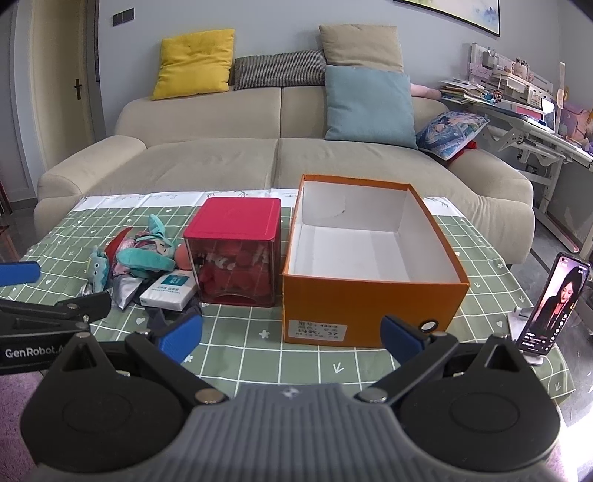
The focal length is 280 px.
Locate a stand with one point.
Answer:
[516, 325]

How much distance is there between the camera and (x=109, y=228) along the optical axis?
55.2 centimetres

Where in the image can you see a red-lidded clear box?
(234,256)

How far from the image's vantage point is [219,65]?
3.778 feet

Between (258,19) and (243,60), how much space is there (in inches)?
10.47

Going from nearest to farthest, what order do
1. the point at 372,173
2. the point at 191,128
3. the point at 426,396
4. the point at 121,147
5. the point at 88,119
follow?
1. the point at 426,396
2. the point at 372,173
3. the point at 121,147
4. the point at 191,128
5. the point at 88,119

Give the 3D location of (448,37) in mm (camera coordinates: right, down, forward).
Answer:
(901, -1237, 1065)

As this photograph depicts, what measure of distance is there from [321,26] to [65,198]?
1.416 m

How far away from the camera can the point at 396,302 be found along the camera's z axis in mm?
273

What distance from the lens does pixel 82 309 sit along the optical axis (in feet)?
0.404

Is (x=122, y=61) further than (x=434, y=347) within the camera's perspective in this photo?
Yes

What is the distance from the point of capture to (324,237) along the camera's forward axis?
1.698ft

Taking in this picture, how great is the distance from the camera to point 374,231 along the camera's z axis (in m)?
0.540

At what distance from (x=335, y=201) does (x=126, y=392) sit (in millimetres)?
492

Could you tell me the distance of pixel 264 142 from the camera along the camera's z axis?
1.081 meters

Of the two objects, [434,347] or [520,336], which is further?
[520,336]

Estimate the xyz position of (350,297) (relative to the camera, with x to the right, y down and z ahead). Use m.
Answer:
(0.057, 0.048, 0.273)

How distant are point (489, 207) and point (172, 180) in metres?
1.032

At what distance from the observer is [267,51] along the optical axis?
1201 mm
